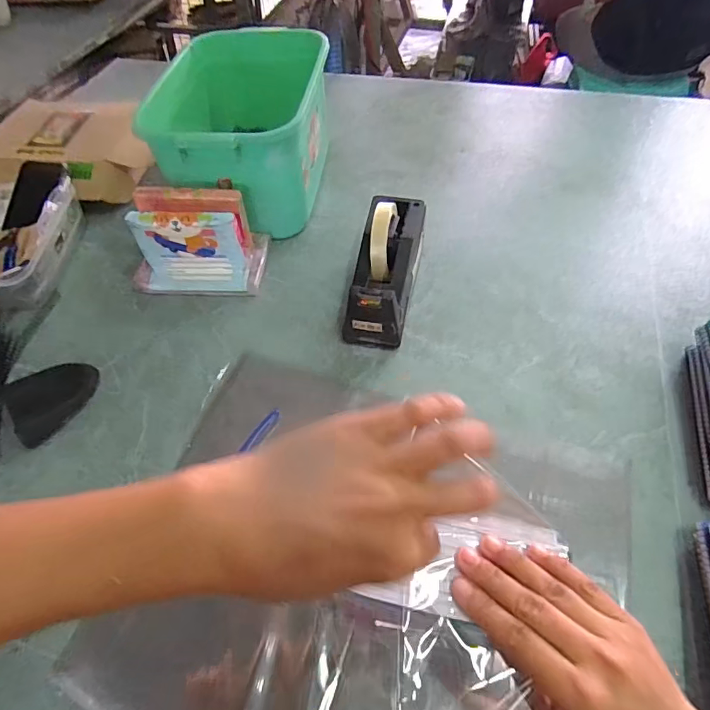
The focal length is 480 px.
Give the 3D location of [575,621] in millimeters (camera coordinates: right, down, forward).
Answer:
(116, 141, 252)

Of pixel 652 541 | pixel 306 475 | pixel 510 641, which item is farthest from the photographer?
pixel 652 541

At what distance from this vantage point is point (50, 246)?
2.444ft

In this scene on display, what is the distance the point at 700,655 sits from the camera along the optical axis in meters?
0.418

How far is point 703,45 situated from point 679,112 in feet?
2.917

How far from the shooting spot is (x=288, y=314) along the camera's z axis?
2.282 ft

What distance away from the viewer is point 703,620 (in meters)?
0.431

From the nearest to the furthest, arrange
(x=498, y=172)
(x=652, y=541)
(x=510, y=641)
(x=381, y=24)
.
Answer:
(x=510, y=641)
(x=652, y=541)
(x=498, y=172)
(x=381, y=24)

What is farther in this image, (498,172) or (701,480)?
(498,172)

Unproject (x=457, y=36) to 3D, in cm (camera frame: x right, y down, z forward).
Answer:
(47.7, -148.9, 223.4)

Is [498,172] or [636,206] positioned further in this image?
[498,172]

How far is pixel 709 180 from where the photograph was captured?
811 mm

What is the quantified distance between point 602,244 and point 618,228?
49 millimetres

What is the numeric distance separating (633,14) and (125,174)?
1668 millimetres

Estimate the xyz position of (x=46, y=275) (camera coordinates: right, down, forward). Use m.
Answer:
(-0.475, -0.123, 0.734)

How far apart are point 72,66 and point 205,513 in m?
2.171

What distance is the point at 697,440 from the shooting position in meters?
0.527

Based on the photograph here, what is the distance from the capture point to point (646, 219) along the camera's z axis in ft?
2.490

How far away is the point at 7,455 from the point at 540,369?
665 mm

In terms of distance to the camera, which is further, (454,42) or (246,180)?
(454,42)

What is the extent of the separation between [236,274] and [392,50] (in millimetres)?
1955

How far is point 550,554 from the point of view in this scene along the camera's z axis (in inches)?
11.04

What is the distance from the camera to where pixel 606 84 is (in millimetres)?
1609
